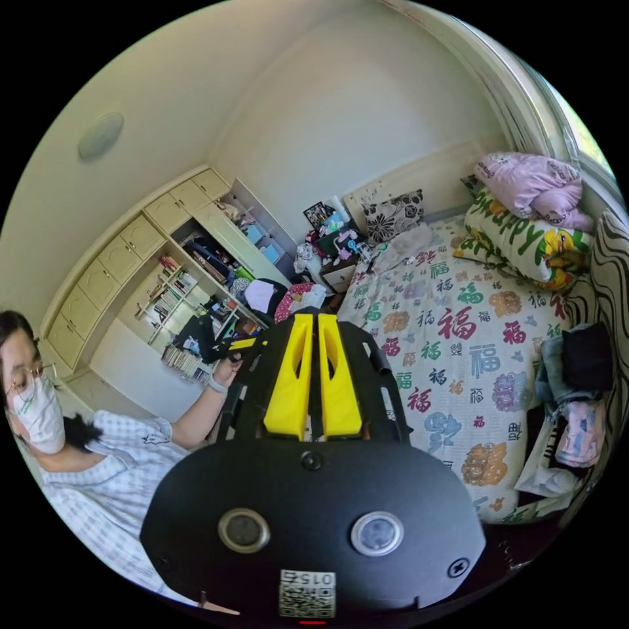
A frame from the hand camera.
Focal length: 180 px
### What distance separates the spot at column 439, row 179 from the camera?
About 118.5cm.

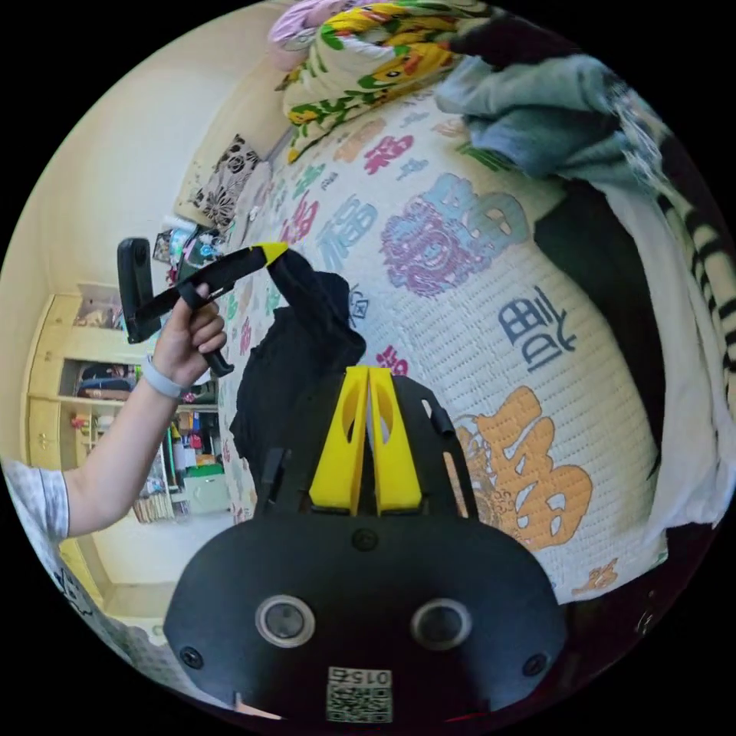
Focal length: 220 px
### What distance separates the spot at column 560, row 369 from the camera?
About 14.2cm.

